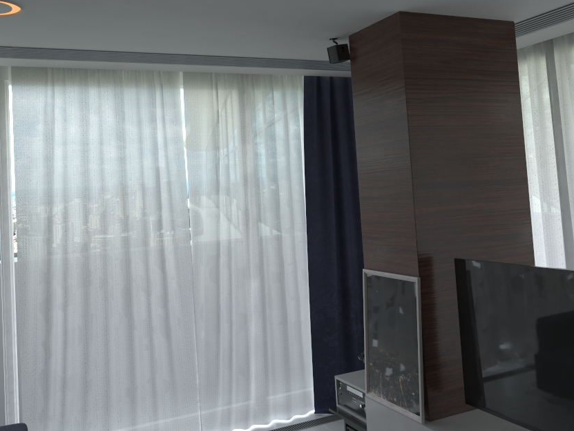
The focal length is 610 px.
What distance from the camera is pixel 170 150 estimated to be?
425cm

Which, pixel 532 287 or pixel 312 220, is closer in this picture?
pixel 532 287

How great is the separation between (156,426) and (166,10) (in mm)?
2764

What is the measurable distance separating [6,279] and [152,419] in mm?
1326

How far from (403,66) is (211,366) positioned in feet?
8.23

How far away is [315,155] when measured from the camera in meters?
4.71

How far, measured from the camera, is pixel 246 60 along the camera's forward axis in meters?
3.94

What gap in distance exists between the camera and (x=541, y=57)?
162 inches

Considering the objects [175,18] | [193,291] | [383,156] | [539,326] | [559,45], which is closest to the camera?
[539,326]

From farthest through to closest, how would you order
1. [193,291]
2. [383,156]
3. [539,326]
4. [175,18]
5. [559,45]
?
1. [193,291]
2. [559,45]
3. [383,156]
4. [175,18]
5. [539,326]

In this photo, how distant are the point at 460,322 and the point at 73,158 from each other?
2602 mm

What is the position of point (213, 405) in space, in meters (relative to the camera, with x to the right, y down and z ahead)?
(-0.51, 1.31, 4.38)

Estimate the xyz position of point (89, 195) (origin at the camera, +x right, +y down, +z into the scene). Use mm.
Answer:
(-1286, -134, 3975)

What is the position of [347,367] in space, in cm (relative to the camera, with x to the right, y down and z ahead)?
(47, 117, 489)

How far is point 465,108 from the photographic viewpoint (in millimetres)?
3209

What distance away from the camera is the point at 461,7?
120 inches

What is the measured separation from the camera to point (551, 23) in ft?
11.3

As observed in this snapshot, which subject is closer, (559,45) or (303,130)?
(559,45)

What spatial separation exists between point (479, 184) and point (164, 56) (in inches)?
79.2

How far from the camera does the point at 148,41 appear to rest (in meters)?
3.34

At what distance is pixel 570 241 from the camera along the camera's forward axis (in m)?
4.05

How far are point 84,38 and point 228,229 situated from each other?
175cm

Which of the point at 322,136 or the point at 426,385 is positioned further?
the point at 322,136
